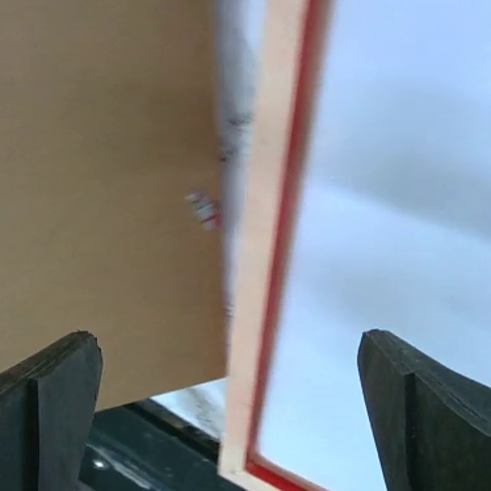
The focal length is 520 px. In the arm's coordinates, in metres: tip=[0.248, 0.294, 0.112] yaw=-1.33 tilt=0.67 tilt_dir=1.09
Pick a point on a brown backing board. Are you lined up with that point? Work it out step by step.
Brown backing board: pixel (20, 122)
Where the gripper would land if it went straight down: (345, 240)
Gap right in the picture ≈ -0.103 m
Gap up in the picture ≈ 0.052 m
Picture right, in the arm's axes = (cos(yaw), sin(yaw)) = (cos(-1.33), sin(-1.33)) = (0.238, -0.971)
Picture up, in the arm's axes = (-sin(yaw), cos(yaw)) = (0.971, 0.238)
Move = gap right × picture right + gap up × picture up = -0.103 × (0.238, -0.971) + 0.052 × (0.971, 0.238) = (0.026, 0.112) m
New position = tip + move = (0.248, 0.294) + (0.026, 0.112) = (0.274, 0.406) m
Distance to move = √(0.026² + 0.112²) = 0.115 m
Lined up (within 0.02 m)? 0.115 ≥ 0.02, so no
